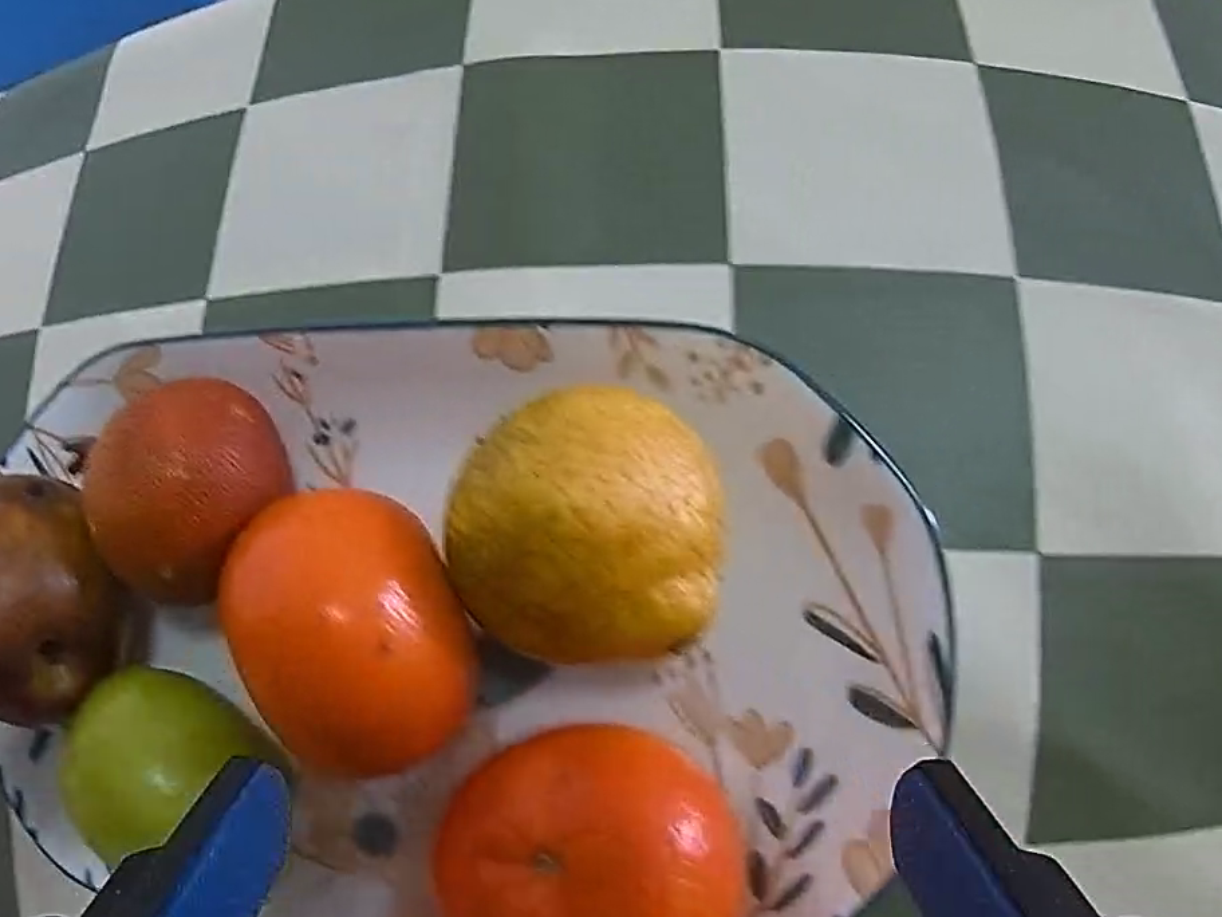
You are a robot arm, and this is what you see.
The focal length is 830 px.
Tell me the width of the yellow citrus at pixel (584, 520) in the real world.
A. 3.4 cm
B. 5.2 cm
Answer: B
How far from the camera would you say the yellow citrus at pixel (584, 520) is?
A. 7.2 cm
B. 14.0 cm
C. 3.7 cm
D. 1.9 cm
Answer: B
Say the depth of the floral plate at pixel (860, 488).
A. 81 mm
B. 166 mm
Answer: B
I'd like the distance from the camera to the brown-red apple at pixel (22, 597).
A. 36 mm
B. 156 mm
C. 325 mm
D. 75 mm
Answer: B
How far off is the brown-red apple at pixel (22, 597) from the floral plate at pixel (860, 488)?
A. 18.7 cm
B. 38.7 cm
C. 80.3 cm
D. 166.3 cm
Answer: A
